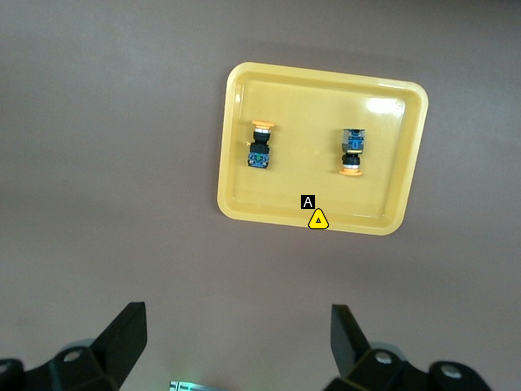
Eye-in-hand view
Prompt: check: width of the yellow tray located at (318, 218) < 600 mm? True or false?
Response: true

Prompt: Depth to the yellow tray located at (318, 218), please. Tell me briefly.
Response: Maybe 572 mm.

